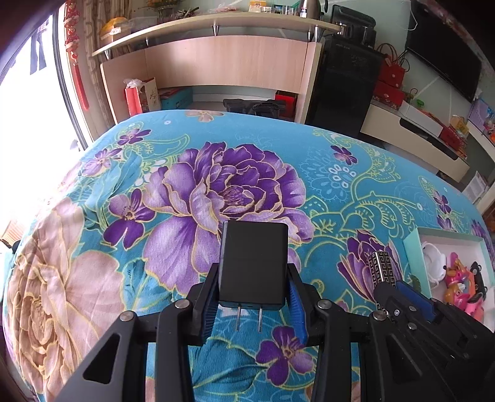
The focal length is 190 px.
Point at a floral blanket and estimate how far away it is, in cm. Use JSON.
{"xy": [127, 233], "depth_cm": 16.8}
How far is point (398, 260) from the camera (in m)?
0.17
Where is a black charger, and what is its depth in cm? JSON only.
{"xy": [253, 250], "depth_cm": 10.6}
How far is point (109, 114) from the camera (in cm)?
89.1
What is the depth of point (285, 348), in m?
0.12
